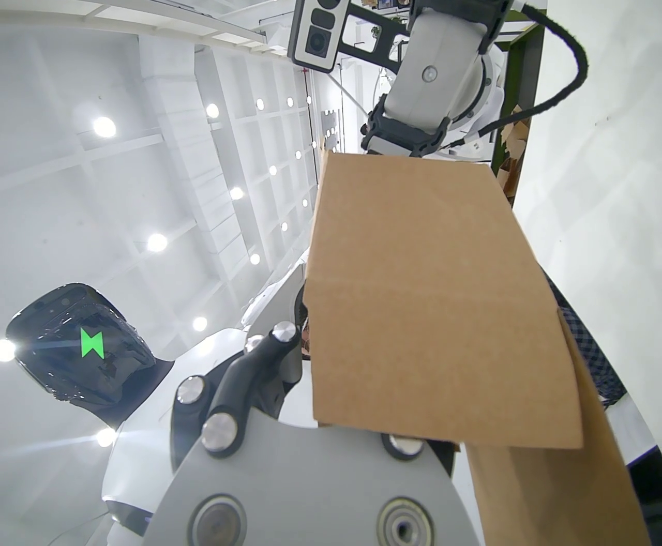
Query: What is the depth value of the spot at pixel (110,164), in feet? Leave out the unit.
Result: 10.5
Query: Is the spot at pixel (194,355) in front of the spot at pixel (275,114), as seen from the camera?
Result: yep
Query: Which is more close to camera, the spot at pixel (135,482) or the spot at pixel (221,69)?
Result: spot at pixel (135,482)
